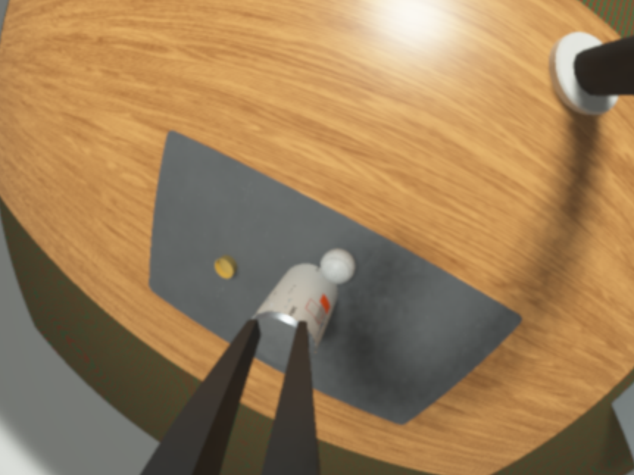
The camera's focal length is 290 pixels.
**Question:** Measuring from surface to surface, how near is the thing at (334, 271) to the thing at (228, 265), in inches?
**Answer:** About 5.2 inches.

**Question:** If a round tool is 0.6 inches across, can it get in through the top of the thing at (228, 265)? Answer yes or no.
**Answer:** Yes.

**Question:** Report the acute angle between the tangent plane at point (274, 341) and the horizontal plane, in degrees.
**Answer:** About 0 deg.

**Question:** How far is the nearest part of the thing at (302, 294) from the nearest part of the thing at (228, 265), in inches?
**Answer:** About 2.8 inches.

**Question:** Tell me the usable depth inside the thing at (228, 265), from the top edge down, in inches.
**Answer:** About 0.4 inches.

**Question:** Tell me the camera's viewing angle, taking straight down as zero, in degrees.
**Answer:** About 28 deg.

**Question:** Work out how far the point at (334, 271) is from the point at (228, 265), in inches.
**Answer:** About 6.6 inches.

